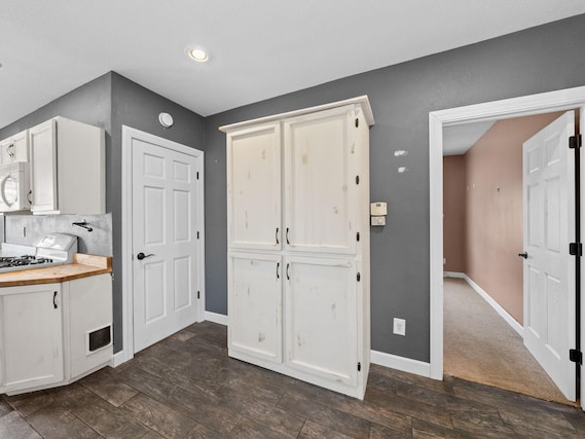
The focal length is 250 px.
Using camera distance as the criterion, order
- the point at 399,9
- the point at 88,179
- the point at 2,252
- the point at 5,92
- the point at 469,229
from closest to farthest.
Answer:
1. the point at 399,9
2. the point at 88,179
3. the point at 5,92
4. the point at 2,252
5. the point at 469,229

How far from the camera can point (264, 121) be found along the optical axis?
2.04 m

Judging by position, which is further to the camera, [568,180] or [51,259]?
[51,259]

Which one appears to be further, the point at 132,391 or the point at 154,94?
the point at 154,94

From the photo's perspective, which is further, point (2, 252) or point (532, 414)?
point (2, 252)

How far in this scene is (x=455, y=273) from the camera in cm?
522

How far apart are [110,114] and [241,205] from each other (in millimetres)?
1391

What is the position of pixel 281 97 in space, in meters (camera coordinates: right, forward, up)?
(-0.12, 2.63, 1.31)

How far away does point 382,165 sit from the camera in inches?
85.0

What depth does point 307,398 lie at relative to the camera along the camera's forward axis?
5.82 feet

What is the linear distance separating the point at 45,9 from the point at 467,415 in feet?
12.1

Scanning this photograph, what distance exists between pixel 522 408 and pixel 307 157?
226cm

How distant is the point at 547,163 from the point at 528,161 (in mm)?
414

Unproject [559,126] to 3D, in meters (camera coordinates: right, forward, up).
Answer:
(1.98, 1.84, 0.69)

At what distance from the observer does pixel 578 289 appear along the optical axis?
1.70 m

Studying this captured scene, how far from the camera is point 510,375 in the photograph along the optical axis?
2008 mm

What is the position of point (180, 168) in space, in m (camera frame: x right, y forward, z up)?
(-1.29, 2.81, 0.59)

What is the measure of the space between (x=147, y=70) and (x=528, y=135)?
3.82 meters

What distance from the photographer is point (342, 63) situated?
6.92 feet

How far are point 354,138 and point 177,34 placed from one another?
1.46 meters

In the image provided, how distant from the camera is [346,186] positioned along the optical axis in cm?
177

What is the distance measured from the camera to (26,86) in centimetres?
239

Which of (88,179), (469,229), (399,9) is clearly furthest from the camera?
(469,229)
